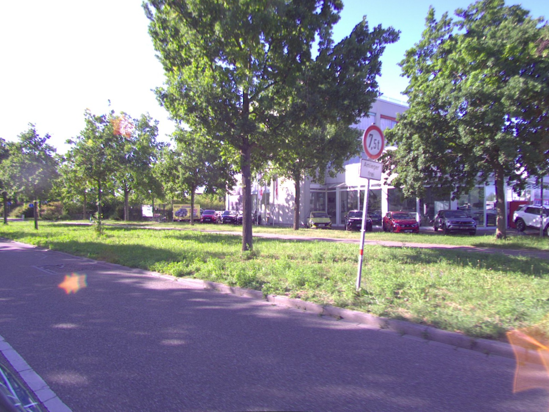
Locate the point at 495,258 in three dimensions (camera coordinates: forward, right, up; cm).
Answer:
(981, 634, -145)

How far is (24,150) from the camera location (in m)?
26.7

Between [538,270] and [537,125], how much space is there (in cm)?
662

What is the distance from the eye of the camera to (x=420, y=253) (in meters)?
11.8

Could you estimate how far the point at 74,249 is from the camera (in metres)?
13.7

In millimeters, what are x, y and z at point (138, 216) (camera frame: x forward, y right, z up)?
(47315, -18820, -1343)

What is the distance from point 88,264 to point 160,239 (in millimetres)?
6833

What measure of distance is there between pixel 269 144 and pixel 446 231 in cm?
1534

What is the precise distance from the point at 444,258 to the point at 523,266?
2.06 metres

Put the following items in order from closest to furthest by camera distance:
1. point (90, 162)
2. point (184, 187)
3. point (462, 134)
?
point (462, 134), point (90, 162), point (184, 187)

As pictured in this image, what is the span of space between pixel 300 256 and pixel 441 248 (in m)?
6.28

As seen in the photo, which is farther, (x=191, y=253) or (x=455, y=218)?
(x=455, y=218)

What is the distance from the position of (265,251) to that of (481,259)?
22.1ft

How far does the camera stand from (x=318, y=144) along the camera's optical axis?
11837mm

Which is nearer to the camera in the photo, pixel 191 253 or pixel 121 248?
pixel 191 253

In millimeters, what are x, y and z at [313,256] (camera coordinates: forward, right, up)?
(10998, 1268, -1581)

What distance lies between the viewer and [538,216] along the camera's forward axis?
20.6m

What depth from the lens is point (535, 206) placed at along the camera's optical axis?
21194mm

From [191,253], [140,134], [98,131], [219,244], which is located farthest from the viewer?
[140,134]

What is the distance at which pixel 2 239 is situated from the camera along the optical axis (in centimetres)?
2065

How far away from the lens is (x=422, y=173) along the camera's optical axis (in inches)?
570

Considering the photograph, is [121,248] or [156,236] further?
[156,236]

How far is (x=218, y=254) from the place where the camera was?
11185 millimetres
